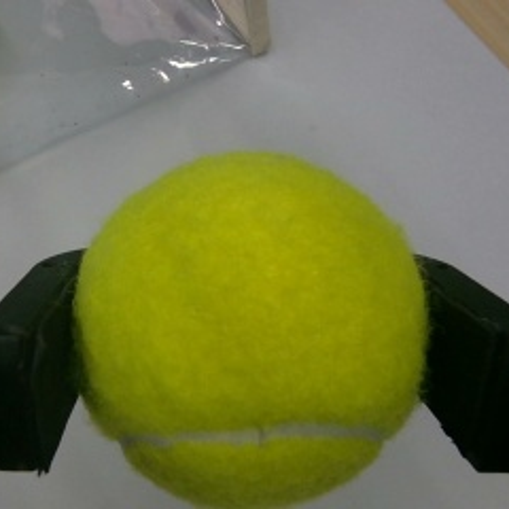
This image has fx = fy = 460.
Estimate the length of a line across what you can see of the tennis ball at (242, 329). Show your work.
True size ≈ 6.0 cm
Opposite edges: (75, 329), (425, 329)
Apparent size = 425 - 75 = 350 px
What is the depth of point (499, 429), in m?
0.071
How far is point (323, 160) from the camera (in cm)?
21.8
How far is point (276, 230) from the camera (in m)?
0.072
